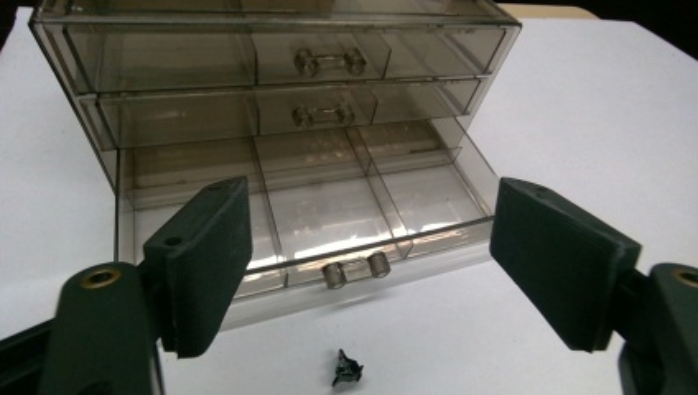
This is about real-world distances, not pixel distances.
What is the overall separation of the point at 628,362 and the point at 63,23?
0.661 ft

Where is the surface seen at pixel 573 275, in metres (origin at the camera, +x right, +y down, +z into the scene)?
(0.049, 0.017, 0.078)

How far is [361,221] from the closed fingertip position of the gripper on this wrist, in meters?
0.115

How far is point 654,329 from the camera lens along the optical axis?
0.200 ft

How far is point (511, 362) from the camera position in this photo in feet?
0.616

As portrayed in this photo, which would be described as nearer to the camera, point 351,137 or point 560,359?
point 560,359

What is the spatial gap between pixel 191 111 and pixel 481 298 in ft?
0.622

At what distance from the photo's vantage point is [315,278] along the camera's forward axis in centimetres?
19.4

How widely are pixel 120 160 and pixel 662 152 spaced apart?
0.447 m

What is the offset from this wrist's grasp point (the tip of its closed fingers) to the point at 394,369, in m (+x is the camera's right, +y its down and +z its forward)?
(0.013, 0.077, 0.062)

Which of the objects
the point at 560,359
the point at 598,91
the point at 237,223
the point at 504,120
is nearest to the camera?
the point at 237,223

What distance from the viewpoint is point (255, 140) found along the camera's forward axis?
0.255m

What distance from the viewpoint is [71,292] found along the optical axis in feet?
0.204

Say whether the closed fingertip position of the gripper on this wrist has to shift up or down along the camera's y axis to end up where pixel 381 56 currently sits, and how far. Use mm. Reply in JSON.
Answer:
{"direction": "up", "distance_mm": 84}

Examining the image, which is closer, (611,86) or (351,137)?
(351,137)

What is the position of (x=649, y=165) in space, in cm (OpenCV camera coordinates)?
(27.2, -2.9, 32.1)

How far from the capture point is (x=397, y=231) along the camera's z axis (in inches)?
8.94

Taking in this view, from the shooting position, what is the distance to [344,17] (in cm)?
17.2

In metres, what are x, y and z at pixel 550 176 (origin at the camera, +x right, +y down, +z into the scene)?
(0.162, -0.017, 0.286)

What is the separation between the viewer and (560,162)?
30.0cm

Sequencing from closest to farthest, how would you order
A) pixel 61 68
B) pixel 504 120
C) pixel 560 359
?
pixel 61 68, pixel 560 359, pixel 504 120

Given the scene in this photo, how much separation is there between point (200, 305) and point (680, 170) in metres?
0.421

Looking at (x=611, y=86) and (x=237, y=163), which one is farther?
(x=611, y=86)

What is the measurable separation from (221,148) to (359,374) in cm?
16.9

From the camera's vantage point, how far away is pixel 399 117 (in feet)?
0.769

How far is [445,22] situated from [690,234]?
25.6 centimetres

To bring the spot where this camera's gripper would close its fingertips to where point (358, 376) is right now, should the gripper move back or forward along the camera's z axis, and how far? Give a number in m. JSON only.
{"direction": "forward", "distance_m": 0.051}
